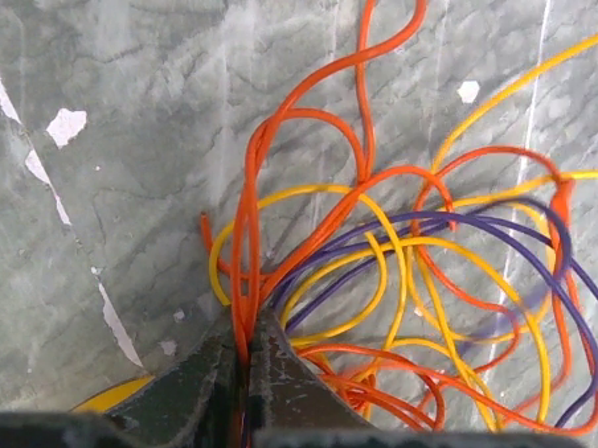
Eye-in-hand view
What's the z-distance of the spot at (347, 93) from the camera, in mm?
152 millimetres.

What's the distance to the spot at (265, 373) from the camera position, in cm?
9.6 centimetres.

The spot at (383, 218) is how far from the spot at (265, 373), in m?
0.071 metres.

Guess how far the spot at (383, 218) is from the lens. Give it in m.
0.156 metres.

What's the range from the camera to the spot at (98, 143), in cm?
12.5 centimetres.

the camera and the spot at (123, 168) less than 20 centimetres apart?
Yes.

